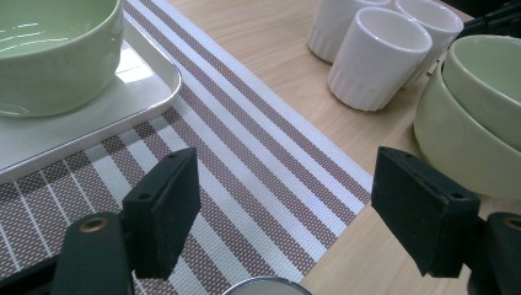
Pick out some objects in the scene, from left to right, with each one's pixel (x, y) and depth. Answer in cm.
green bowl: [55, 55]; 13.0 cm
white tray: [144, 86]; 21.4 cm
striped placemat: [277, 193]; 18.0 cm
white ceramic cup: [332, 19]; 24.8 cm
white ceramic cup: [381, 48]; 19.4 cm
green bowl: [450, 139]; 18.0 cm
green bowl: [482, 73]; 21.9 cm

